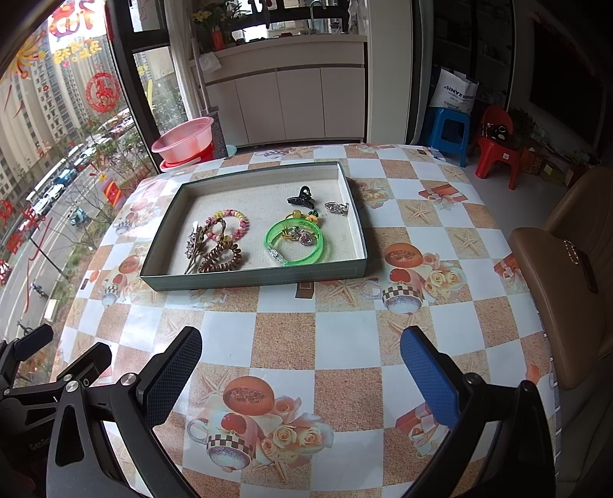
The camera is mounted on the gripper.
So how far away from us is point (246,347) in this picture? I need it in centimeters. 23.5 cm from the camera.
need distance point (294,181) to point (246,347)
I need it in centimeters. I get 28.7 cm.
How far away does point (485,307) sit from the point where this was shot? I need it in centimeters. Roughly 22.4 cm.
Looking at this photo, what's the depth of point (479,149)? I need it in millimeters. Approximately 1309 mm.
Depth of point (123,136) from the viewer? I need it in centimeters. It's roughly 89.9 cm from the lens.
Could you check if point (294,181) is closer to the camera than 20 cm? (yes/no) No
